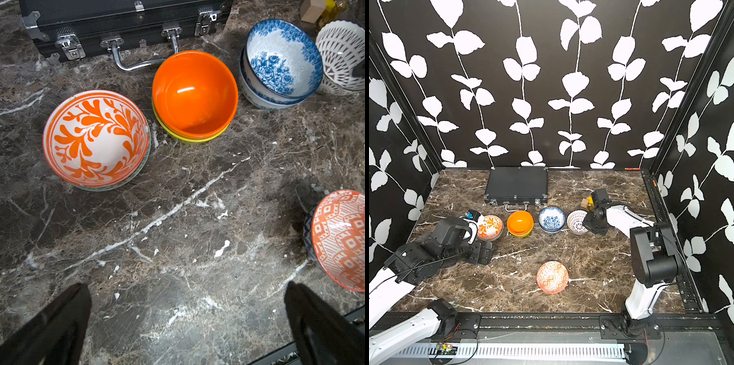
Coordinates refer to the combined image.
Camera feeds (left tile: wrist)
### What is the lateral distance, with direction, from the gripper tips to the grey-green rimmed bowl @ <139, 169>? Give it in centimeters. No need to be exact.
6 cm to the left

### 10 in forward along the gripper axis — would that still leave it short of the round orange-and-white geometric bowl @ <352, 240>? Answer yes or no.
no

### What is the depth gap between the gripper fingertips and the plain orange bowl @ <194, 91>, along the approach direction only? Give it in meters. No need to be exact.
~0.25 m

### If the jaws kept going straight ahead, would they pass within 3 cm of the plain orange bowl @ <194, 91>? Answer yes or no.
no

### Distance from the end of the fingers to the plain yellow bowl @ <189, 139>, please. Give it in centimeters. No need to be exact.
~19 cm

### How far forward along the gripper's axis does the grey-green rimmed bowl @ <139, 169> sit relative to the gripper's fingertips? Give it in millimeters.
~154 mm

